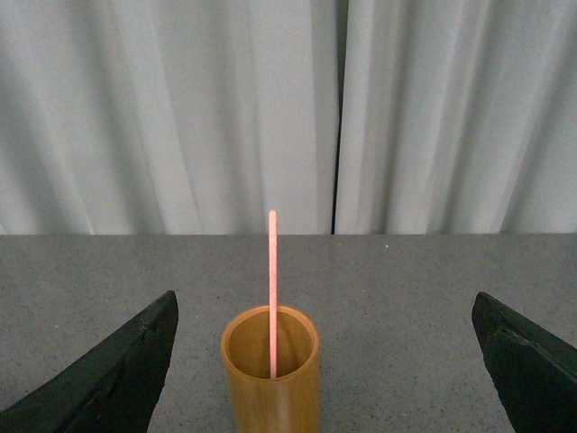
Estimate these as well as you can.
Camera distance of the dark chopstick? can't see any dark chopstick
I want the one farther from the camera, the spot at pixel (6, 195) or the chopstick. the spot at pixel (6, 195)
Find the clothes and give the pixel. not in the image
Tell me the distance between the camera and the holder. 25.7 centimetres
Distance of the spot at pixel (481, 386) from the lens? 38.8 centimetres
